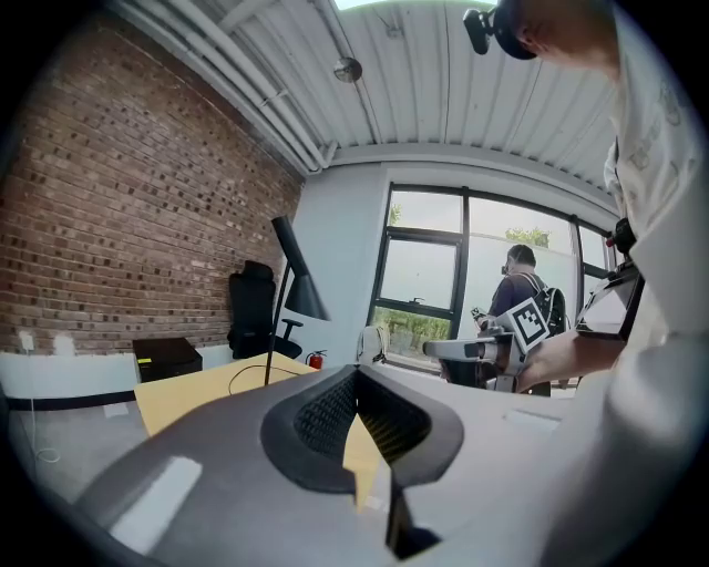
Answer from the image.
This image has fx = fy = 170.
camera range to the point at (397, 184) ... 1.99 m
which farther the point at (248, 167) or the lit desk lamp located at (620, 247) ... not in the image
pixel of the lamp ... (295, 290)
